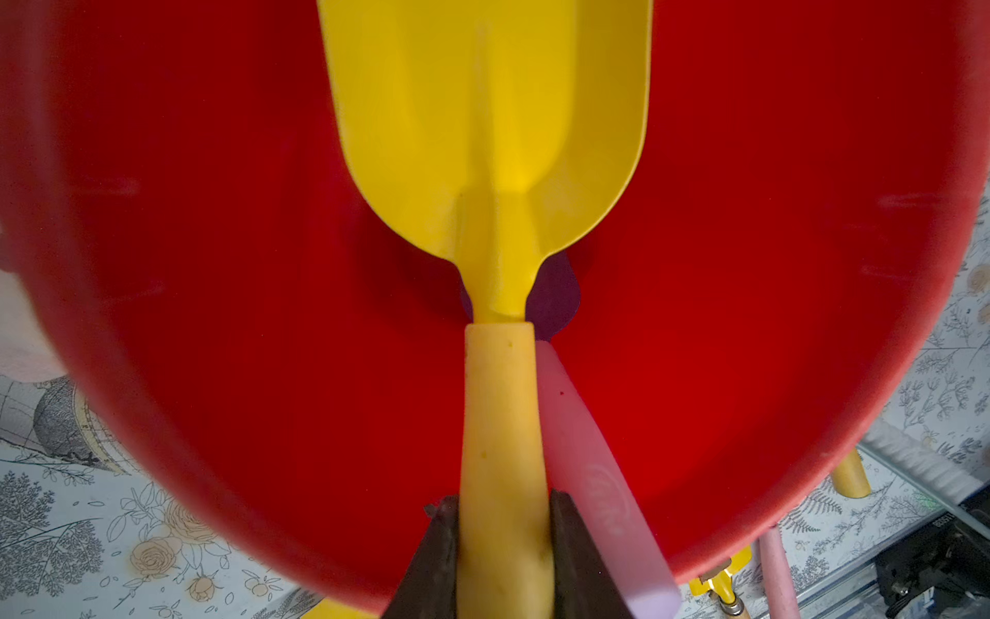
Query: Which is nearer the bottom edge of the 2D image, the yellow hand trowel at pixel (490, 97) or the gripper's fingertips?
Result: The gripper's fingertips.
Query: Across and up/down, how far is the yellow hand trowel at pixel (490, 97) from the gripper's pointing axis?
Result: Left by 3 millimetres, up by 93 millimetres.
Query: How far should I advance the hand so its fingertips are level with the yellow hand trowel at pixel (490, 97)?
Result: 41 millimetres.
